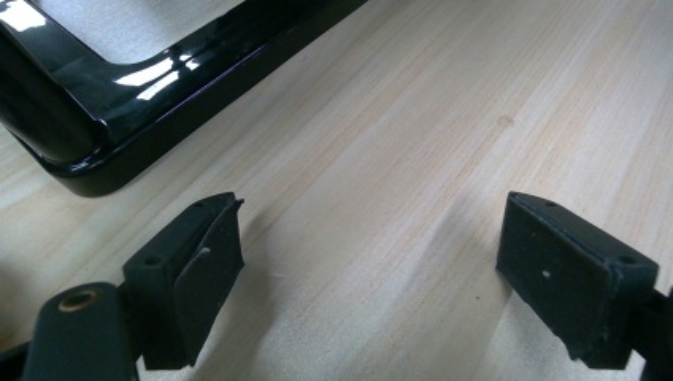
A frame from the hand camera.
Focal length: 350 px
Prompt: which one is more distant the point at column 534, row 40 or the point at column 103, row 210
Response: point at column 534, row 40

Prompt: Pick the nearer of the point at column 207, row 259 and the point at column 107, row 261.
Response: point at column 207, row 259

Prompt: I'd like the distance from the camera to the point at column 256, row 335. I need it in centimeters. Leave out the unit.
Response: 9.3

Prompt: Can you estimate how far the point at column 256, row 335 is from the point at column 119, row 265? I need it in centimeters. Leave out the unit.
Response: 4.7

Prompt: What's the as-the-crow-flies distance from the point at column 394, row 69 to the point at column 534, row 40? I need it in centimeters. Leave out the unit.
Response: 6.7

Prompt: How far does the point at column 394, row 69 lie from the point of view of this shot? I need it in centimeters. Leave out the unit.
Response: 14.3

Prompt: How far does the point at column 107, row 261 sit from the point at column 103, row 210? I need it in centimeters. Leave out the unit.
Response: 1.8

Prompt: I want to know how far the point at column 119, row 265 is from the camera. I need it in centimeters. Leave out the unit.
Response: 10.1

